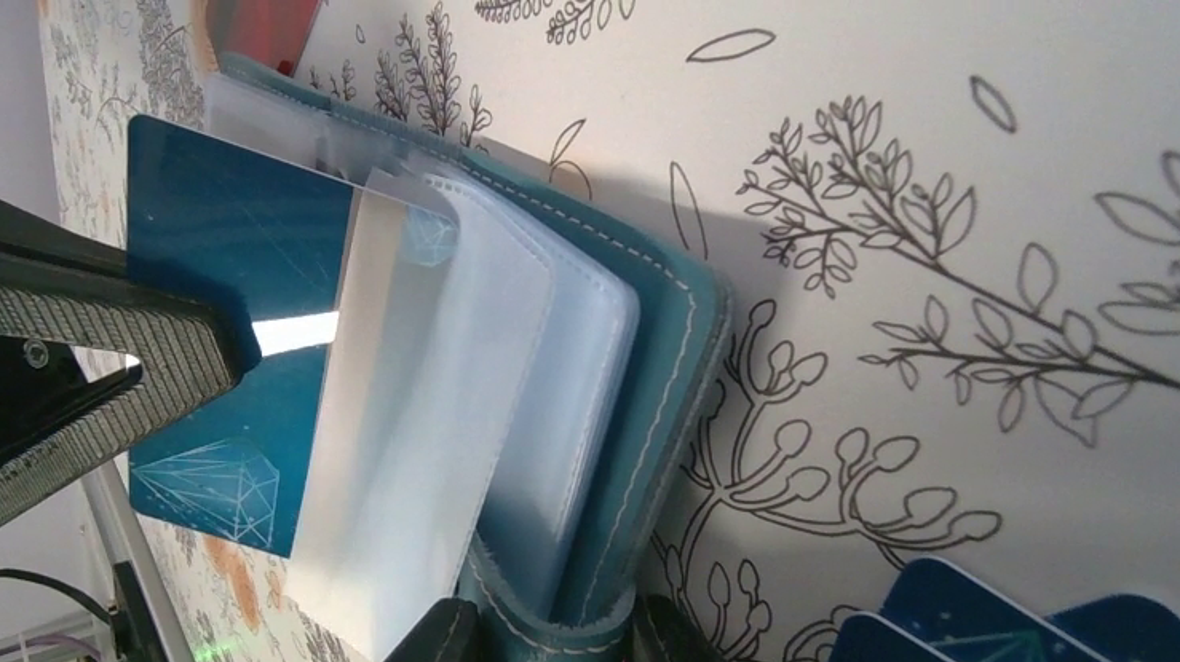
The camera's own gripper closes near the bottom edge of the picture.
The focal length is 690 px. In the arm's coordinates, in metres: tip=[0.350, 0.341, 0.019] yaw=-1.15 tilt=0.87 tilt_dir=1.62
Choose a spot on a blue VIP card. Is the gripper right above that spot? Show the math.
Blue VIP card: pixel (1027, 658)
Spot straight below the gripper: (562, 632)
Offset right in the picture ~ 0.052 m
Offset up in the picture ~ 0.015 m (as if seen from straight overhead; perspective puts the point's pixel below the landing spot)
Picture right, in the arm's axes = (cos(yaw), sin(yaw)) = (cos(-1.15), sin(-1.15)) = (0.408, -0.913)
Picture up, in the arm's axes = (-sin(yaw), cos(yaw)) = (0.913, 0.408)
Move = offset right * picture right + offset up * picture up = 0.052 * (0.408, -0.913) + 0.015 * (0.913, 0.408) = (0.035, -0.041) m
Target = tip + move = (0.350, 0.341) + (0.035, -0.041) = (0.385, 0.300) m
Length of the move = sqrt(0.035**2 + (-0.041)**2) = 0.054 m
Lined up (within 0.02 m)? 0.054 >= 0.02, so no
